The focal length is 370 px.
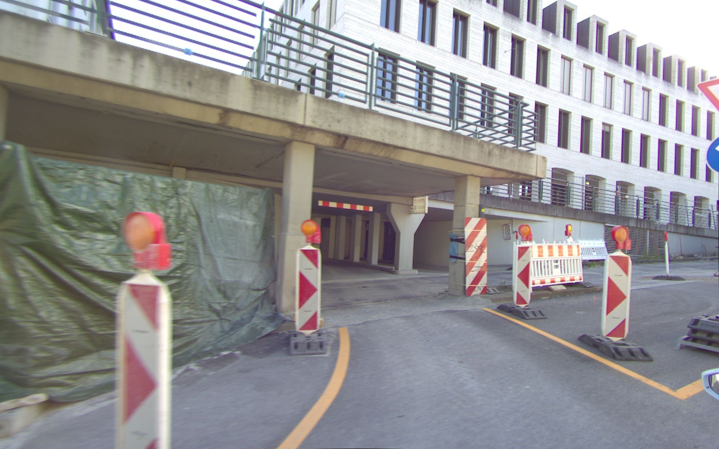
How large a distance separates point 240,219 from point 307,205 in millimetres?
1042

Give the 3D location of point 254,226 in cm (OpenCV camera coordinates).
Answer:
(-168, 0, 574)

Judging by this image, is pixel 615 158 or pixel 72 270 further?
pixel 615 158

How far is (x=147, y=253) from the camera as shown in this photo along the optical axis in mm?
1922

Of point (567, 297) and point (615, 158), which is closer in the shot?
point (567, 297)

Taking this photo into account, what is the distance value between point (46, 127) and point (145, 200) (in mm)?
4563

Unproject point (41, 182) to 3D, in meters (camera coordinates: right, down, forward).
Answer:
(-2.53, -0.34, 2.90)

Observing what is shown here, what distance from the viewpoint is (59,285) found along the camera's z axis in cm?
304

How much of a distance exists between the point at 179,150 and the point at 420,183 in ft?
19.9

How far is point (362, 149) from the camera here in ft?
21.3

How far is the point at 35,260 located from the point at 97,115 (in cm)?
380

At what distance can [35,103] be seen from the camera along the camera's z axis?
5.39 meters

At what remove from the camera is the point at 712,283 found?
10.3m

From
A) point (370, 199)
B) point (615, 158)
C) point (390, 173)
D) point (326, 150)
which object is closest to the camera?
point (326, 150)

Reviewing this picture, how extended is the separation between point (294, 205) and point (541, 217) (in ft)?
46.0

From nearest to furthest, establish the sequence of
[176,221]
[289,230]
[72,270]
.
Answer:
[72,270], [176,221], [289,230]

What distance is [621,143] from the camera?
108 feet

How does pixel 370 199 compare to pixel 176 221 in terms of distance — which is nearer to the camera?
pixel 176 221

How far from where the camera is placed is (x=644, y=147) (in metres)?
30.4

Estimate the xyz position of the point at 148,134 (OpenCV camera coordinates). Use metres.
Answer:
(-3.86, -1.61, 6.66)

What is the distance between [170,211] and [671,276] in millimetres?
14562

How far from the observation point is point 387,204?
1298 centimetres

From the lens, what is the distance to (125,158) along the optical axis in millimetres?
8804
